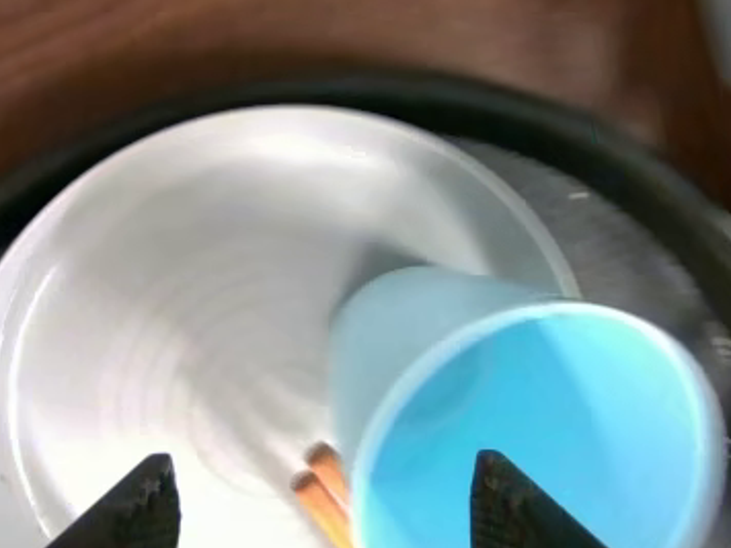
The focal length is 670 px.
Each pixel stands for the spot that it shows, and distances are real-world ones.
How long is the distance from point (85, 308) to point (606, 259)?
0.549 ft

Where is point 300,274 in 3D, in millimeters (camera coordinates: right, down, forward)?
(-20, 0, 203)

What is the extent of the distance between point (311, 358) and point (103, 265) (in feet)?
0.224

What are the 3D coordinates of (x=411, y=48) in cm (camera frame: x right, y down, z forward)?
(1.4, -6.9, 20.3)

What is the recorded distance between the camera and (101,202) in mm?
176

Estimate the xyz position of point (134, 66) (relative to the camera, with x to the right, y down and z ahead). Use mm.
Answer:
(-67, -60, 187)

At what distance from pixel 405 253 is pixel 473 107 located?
4.8 cm

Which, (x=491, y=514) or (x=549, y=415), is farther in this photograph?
(x=549, y=415)

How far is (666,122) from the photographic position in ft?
0.745

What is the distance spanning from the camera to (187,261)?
0.637ft

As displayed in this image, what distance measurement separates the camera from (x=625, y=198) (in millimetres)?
219

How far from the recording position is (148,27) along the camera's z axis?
0.609 ft

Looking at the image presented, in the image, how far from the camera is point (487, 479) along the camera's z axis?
0.288 feet

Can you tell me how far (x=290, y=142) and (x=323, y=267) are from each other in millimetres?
40

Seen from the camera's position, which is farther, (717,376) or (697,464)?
(717,376)

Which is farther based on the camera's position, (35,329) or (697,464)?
(35,329)

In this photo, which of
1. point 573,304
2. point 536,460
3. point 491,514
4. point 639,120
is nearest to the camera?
point 491,514

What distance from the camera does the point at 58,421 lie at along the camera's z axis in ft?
0.639

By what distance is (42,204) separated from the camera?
6.82 inches

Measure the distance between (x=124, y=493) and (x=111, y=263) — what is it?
4.78 inches

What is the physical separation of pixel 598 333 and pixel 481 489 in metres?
0.065

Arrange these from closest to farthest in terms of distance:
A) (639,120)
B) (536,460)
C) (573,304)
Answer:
(573,304)
(536,460)
(639,120)

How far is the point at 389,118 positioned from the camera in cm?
19.0
